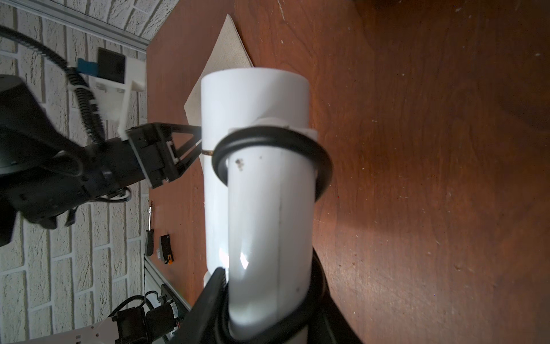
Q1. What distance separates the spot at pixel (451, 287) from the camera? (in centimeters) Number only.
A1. 14.4

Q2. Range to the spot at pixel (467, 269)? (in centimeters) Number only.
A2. 13.8

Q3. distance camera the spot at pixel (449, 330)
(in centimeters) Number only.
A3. 14.6

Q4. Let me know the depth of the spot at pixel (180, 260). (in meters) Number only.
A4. 0.501

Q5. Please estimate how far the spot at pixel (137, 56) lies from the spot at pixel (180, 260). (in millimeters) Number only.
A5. 673

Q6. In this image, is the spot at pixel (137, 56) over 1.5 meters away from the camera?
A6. no

